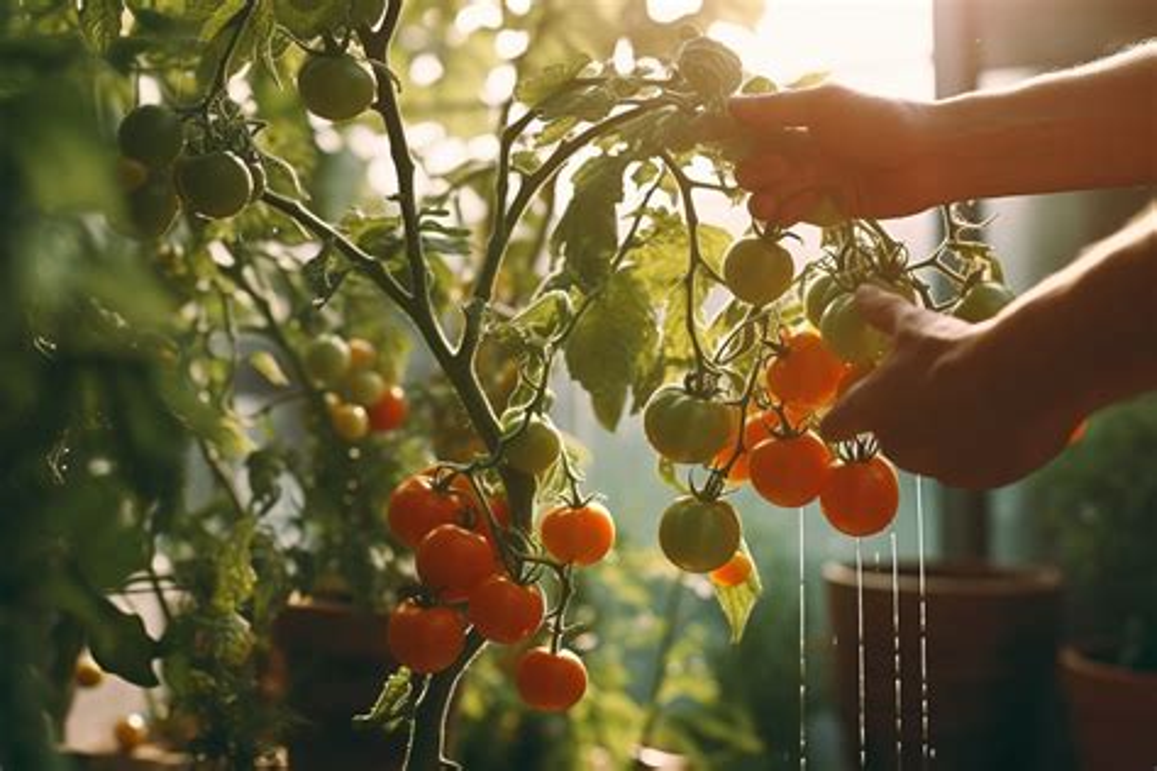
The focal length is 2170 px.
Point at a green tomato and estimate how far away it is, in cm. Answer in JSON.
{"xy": [687, 425], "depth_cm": 113.7}
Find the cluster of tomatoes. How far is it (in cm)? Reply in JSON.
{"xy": [782, 413], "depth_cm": 118.6}
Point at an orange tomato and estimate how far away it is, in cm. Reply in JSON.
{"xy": [862, 496], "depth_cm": 116.0}
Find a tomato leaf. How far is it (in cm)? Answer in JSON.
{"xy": [613, 345], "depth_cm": 123.2}
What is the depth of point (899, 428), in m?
1.065
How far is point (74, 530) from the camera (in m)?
0.789
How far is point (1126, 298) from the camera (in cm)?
101.4
